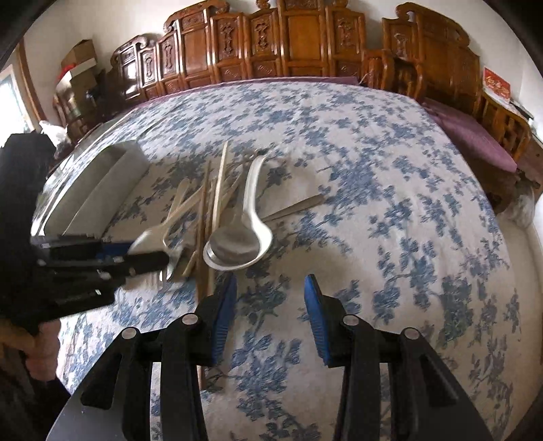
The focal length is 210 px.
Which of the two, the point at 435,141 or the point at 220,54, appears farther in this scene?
the point at 220,54

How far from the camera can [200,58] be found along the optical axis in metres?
0.973

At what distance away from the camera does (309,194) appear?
0.710ft

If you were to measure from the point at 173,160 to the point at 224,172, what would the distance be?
0.393 ft

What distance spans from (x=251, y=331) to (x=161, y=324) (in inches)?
3.12

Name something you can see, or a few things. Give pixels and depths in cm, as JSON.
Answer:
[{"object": "soup spoon", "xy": [237, 244], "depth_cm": 17.4}, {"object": "blue-flowered cloth", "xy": [373, 203], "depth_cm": 20.0}]

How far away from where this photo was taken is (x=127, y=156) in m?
0.243

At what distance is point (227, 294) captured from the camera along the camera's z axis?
0.332ft

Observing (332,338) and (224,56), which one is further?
(224,56)

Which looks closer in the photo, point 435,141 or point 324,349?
point 324,349

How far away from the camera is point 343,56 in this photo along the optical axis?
0.800 meters

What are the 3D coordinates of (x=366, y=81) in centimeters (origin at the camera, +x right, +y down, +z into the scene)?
(46.3, -71.4, 74.6)

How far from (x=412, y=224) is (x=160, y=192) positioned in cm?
30.7

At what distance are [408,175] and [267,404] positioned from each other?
0.941ft

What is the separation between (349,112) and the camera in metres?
0.342

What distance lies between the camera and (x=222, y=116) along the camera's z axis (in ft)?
1.256

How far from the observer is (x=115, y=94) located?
48.10 inches

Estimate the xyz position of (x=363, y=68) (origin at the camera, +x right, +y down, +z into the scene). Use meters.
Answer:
(0.498, -0.860, 0.784)
